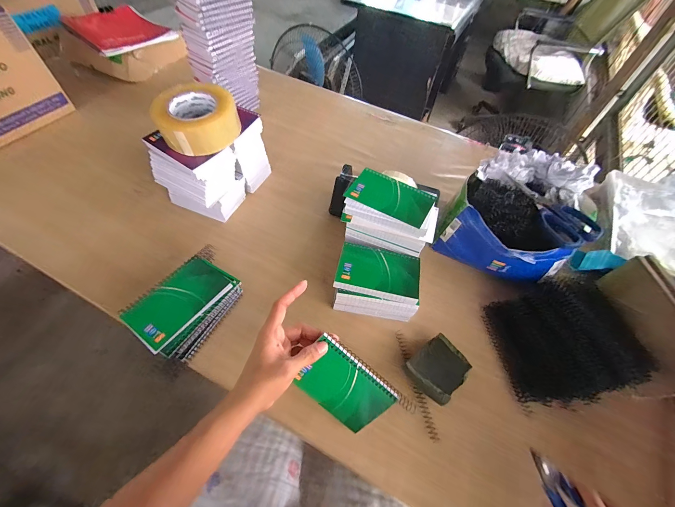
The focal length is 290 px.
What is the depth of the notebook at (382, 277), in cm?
46.3
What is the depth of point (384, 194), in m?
0.458
